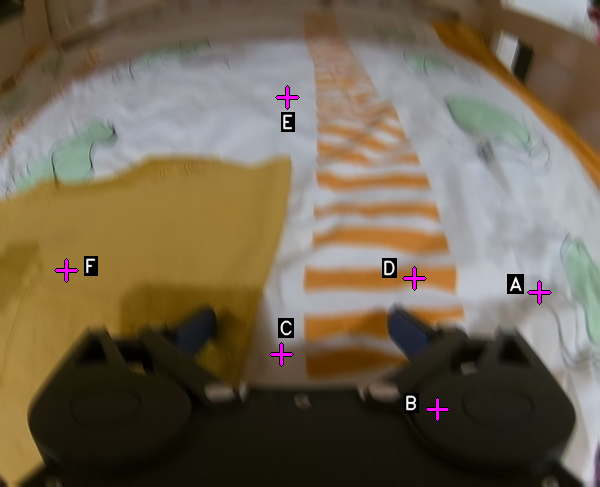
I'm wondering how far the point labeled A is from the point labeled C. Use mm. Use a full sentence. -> The vector from the point labeled C to the point labeled A has a length of 181mm.
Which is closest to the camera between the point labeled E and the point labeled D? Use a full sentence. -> Depth-wise, of the point labeled E and the point labeled D, the nearer is the point labeled D.
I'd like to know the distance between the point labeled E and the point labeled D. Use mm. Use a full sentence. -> A straight line from the point labeled E to the point labeled D would be 277mm long.
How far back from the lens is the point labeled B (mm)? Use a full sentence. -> The estimated depth of the point labeled B from the camera is 47mm.
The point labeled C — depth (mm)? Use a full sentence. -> The point labeled C sits 143mm from the camera.
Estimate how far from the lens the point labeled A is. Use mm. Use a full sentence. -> The z-distance from the camera to the point labeled A is 144mm.
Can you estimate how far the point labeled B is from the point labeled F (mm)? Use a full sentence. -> Measured point to point, the point labeled F and the point labeled B are 246mm apart.
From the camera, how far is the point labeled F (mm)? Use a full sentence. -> Judging by eye, the point labeled F is 162mm from the camera.
